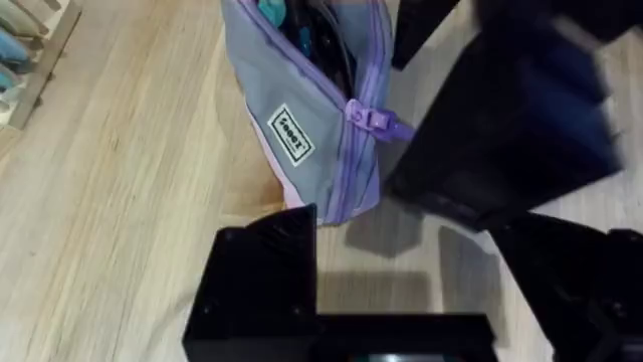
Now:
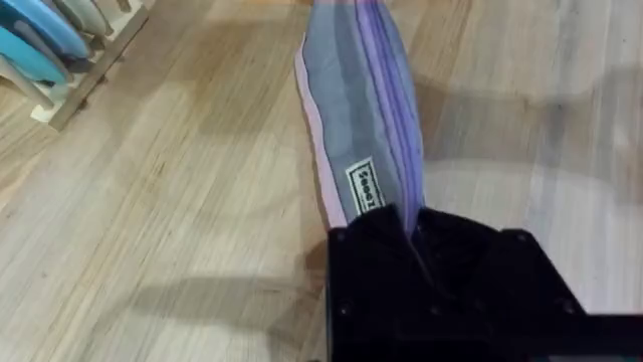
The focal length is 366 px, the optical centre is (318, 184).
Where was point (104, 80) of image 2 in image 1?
[53, 77]
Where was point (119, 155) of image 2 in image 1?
[77, 140]
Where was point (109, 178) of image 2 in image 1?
[72, 161]
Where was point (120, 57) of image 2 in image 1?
[62, 53]
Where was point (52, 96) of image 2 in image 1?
[6, 99]
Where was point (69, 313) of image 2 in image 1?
[60, 280]
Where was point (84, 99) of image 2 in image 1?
[38, 97]
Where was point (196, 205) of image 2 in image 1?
[153, 169]
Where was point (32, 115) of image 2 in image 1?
out of view
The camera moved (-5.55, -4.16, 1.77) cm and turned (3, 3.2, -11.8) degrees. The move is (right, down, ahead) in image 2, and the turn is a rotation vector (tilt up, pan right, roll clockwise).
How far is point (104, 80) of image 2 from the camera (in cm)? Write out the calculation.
In image 1: (53, 77)
Lens distortion: small
With the camera's turn undone = (53, 77) rotated by (-3, -3.2, 11.8) degrees = (53, 39)
Parallax in x = 53 - 104 = -51 px
Pixels from centre = 53 - 318 = -265 px
Depth = (focal length × move right - pixels from centre × move ahead) / parallax = (366 × (-5.55) - (-265) × 1.77) / (-51) = (-2031.3 - (-469.05)) / (-51) = -1562.25 / (-51) = 30.6 cm
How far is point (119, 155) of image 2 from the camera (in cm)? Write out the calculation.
In image 1: (77, 140)
Lens distortion: small
With the camera's turn undone = (77, 140) rotated by (-3, -3.2, 11.8) degrees = (62, 106)
Parallax in x = 62 - 119 = -57 px
Pixels from centre = 62 - 318 = -256 px
Depth = (focal length × move right - pixels from centre × move ahead) / parallax = (366 × (-5.55) - (-256) × 1.77) / (-57) = (-2031.3 - (-453.12)) / (-57) = -1578.18 / (-57) = 27.7 cm
